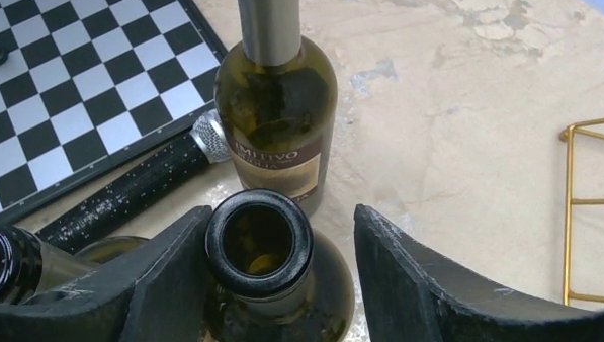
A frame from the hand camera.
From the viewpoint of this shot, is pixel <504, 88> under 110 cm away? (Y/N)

Y

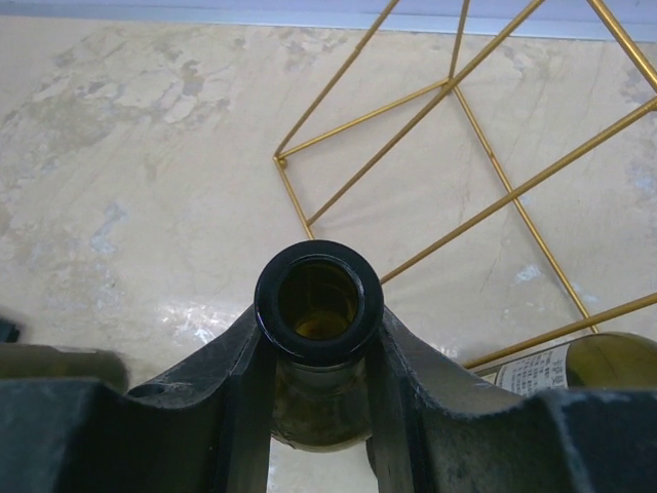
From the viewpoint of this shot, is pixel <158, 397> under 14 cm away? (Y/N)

Y

